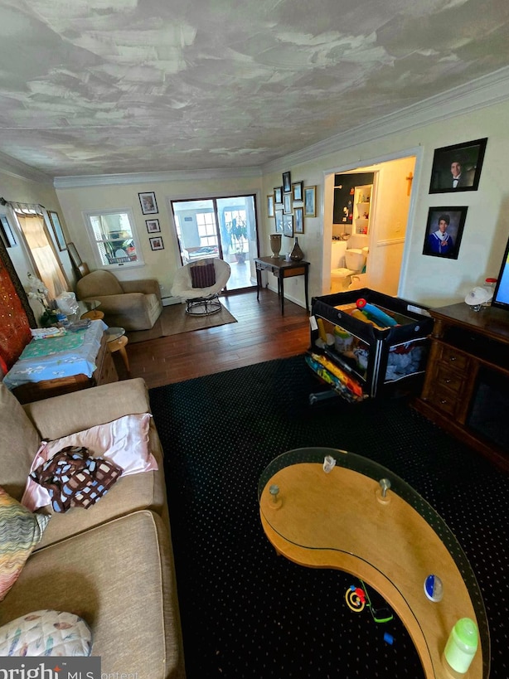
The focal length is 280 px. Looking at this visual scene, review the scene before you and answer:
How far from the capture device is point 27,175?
129 inches

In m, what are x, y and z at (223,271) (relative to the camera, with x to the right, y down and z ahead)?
(-0.52, -1.11, 4.65)

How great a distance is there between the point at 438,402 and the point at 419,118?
87.8 inches

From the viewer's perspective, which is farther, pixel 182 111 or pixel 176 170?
pixel 176 170

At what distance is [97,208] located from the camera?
4.58m

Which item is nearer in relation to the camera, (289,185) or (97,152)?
(97,152)

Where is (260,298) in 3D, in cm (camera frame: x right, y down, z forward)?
(11, -77, 532)

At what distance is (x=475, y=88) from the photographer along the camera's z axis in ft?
6.05

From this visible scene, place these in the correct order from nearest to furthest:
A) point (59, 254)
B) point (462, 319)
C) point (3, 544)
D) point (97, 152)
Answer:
1. point (3, 544)
2. point (462, 319)
3. point (97, 152)
4. point (59, 254)

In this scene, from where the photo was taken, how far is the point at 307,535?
1.19m

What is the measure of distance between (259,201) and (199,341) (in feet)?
10.2

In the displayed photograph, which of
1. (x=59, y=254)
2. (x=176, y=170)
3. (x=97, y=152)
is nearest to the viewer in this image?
(x=97, y=152)

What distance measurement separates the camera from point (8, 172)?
273 centimetres

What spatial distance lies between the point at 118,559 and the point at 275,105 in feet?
8.86

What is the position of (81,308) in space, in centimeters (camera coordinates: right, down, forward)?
(-220, -39, 358)

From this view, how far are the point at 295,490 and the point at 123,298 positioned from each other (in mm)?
3691

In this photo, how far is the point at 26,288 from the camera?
2568mm

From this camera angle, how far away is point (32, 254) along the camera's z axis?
280cm

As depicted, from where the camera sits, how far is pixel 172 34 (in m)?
1.08

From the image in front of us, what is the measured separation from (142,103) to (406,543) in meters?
2.68

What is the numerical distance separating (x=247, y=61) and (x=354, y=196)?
12.7 feet

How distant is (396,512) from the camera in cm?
125

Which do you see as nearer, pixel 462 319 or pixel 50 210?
pixel 462 319
